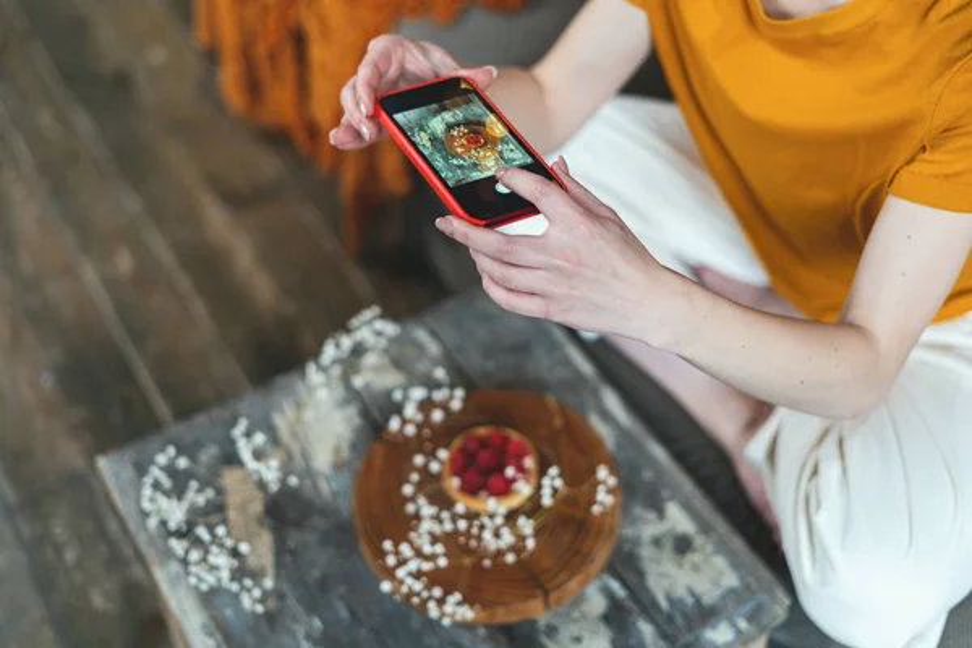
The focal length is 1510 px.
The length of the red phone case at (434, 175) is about 0.5 feet.
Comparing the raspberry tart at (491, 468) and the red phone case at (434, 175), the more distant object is the raspberry tart.
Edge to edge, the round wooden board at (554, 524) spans 0.8 feet.
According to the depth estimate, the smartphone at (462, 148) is 3.9 feet from the camera.
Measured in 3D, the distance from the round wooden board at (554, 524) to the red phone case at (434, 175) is 1.2 feet.
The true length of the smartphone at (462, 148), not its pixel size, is 0.5 feet.
